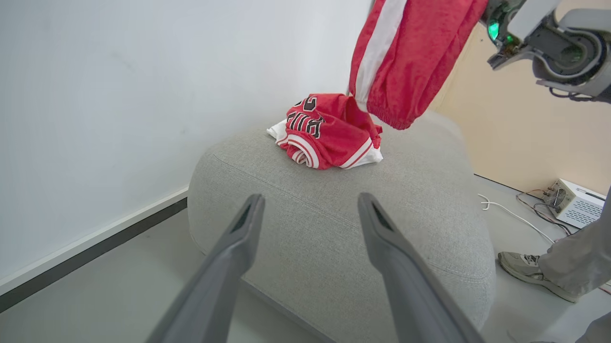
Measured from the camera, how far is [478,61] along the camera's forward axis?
1.175 meters

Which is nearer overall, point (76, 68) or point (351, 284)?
point (351, 284)

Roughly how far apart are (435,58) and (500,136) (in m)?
1.427

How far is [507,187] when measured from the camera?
4.556ft

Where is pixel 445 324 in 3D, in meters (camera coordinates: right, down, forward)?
(0.032, 0.033, 0.053)

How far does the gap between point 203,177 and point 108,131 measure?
23.8 cm

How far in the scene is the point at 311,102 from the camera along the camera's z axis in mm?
410

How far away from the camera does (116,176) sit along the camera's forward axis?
0.510 metres

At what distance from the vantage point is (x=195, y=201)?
0.443 metres

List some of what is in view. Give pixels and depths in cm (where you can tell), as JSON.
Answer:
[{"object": "white box", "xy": [575, 204]}, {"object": "white cable", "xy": [515, 216]}, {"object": "seat", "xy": [310, 228], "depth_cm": 35.0}, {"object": "shoe", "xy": [525, 269], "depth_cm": 74.2}]

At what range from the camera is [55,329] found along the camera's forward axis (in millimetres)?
401

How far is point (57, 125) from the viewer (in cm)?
38.1

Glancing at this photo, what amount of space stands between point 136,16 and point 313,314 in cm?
63.4

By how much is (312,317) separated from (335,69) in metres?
1.236

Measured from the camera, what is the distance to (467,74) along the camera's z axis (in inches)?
48.02

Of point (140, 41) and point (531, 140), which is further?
point (531, 140)

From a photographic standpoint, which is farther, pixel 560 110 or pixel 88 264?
pixel 560 110

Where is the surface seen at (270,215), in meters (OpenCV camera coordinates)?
(-0.056, 0.052, 0.371)
